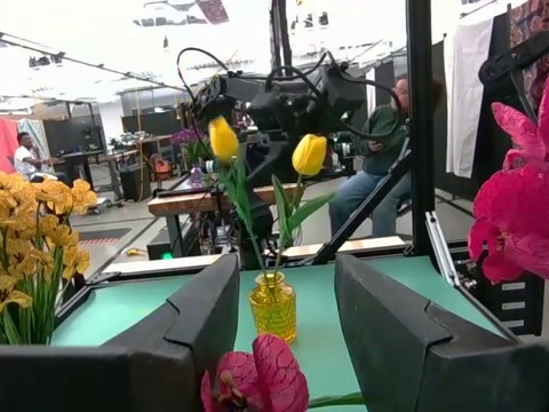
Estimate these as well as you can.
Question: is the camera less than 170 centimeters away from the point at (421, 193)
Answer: yes

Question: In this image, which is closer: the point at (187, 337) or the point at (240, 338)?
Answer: point at (187, 337)

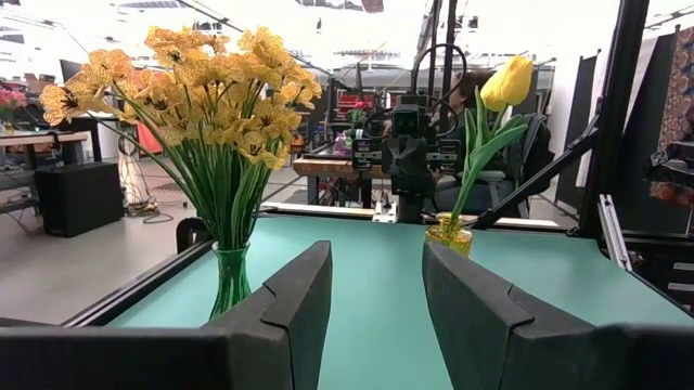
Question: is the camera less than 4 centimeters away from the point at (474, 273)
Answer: no

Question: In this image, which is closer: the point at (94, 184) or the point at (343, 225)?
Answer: point at (343, 225)

